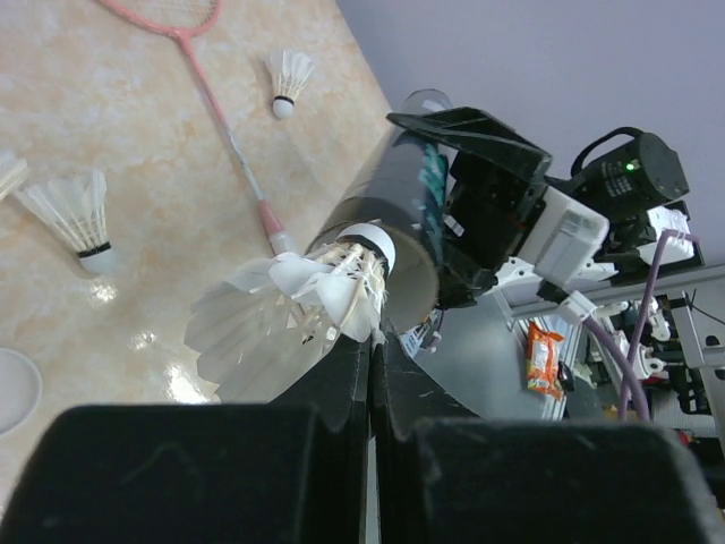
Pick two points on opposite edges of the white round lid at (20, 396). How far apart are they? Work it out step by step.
Physical span ≈ 5.1 cm
Opposite edges: (20, 354), (20, 423)
Span in pixels = 423 - 354 = 69 px
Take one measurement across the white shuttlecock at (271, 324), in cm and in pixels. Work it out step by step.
Physical span ≈ 7.9 cm
Opposite edges: (197, 364), (394, 259)
Span in pixels = √((394 - 197)² + (364 - 259)²) = 223 px
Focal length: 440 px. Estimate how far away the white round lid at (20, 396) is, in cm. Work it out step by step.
Depth = focal length × physical span / span in pixels = 440 × 5.1 / 69 = 32.5 cm
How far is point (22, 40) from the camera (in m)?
0.388
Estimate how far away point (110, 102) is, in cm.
43.3
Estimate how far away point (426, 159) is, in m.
0.294
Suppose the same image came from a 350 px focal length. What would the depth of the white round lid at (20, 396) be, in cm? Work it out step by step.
Depth = focal length × physical span / span in pixels = 350 × 5.1 / 69 = 25.9 cm
